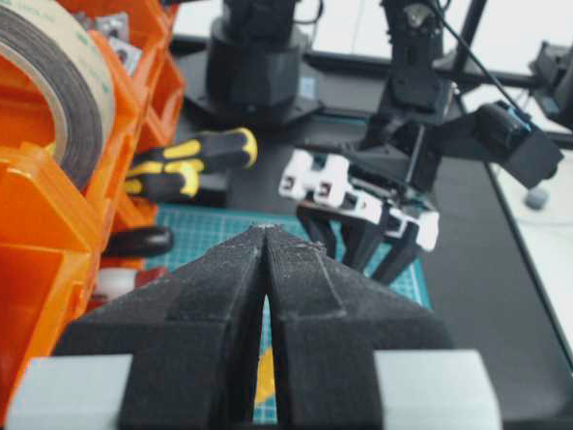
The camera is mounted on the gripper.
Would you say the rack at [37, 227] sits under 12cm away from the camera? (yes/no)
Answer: no
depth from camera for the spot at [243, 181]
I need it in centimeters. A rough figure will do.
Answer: 71cm
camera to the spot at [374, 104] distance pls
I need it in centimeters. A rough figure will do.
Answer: 89cm
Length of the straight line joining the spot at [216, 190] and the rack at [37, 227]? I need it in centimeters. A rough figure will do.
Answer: 44cm
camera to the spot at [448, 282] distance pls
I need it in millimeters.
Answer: 629mm
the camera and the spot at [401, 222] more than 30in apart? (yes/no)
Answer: no
